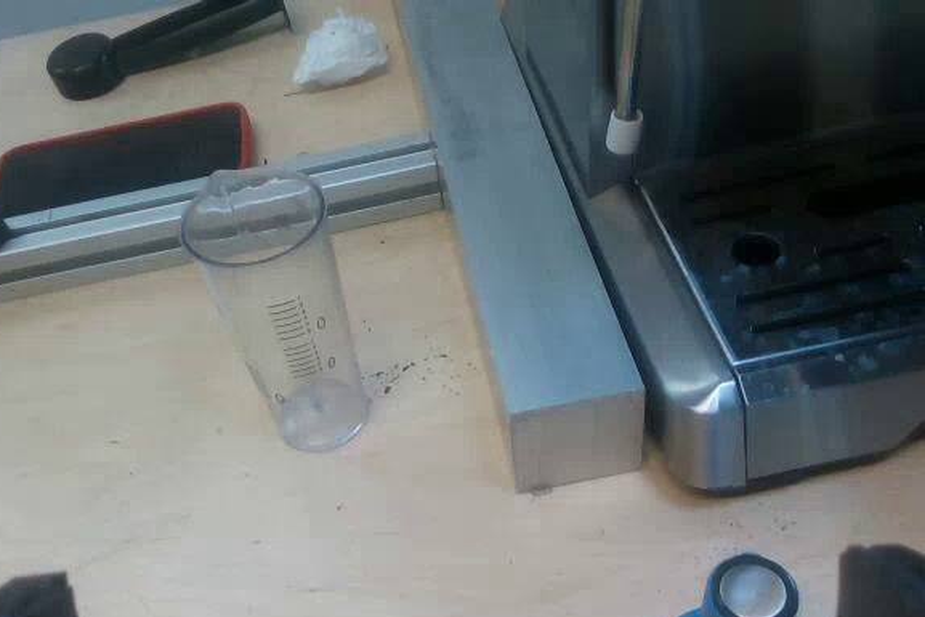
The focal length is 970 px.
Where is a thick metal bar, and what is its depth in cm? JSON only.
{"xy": [533, 273], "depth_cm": 39.5}
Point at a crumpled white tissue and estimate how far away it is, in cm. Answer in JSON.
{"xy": [340, 48], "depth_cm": 57.3}
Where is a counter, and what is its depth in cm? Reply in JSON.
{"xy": [220, 545], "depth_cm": 39.2}
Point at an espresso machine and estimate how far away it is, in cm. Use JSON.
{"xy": [797, 305], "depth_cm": 35.7}
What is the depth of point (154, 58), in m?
0.623
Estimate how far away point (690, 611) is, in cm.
33.7
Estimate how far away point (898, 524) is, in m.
0.359
